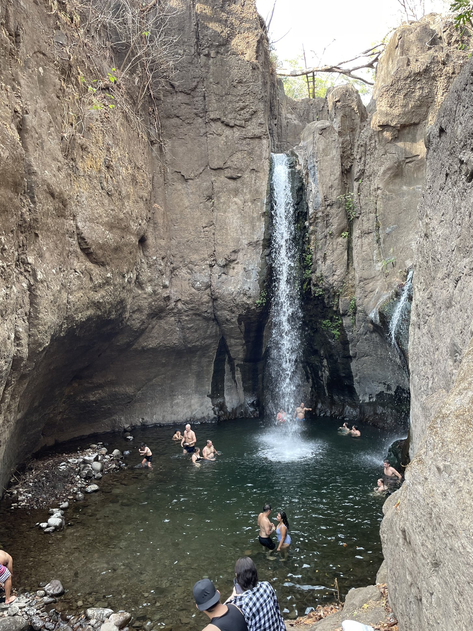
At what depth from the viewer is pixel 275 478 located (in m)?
10.8

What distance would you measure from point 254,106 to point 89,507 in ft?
45.8

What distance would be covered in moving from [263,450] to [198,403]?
4195mm

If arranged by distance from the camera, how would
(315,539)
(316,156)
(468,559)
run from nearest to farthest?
(468,559) < (315,539) < (316,156)

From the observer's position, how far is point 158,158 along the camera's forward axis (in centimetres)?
1535

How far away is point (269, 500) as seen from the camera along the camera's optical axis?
9.57 m

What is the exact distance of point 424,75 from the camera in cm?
1380

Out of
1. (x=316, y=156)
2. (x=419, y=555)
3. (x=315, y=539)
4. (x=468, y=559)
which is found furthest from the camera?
(x=316, y=156)

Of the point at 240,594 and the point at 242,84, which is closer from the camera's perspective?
the point at 240,594

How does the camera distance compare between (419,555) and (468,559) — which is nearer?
(468,559)

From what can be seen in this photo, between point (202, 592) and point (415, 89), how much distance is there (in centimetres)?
1536

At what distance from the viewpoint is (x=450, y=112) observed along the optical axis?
672 cm

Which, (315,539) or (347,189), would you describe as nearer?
(315,539)

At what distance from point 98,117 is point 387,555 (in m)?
11.0

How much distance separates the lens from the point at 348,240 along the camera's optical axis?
15.7 meters

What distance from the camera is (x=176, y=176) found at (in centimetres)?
1584

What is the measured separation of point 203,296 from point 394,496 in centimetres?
1092

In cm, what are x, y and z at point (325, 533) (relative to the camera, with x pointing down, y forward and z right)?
(400, 817, 164)

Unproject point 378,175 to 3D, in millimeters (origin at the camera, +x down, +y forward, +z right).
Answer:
(-4642, 14721, 4726)

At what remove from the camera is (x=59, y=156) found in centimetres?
923

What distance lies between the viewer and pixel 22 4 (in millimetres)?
8549

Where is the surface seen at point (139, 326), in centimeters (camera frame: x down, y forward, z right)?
(34, 1416, -311)

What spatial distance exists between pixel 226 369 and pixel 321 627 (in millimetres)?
12039
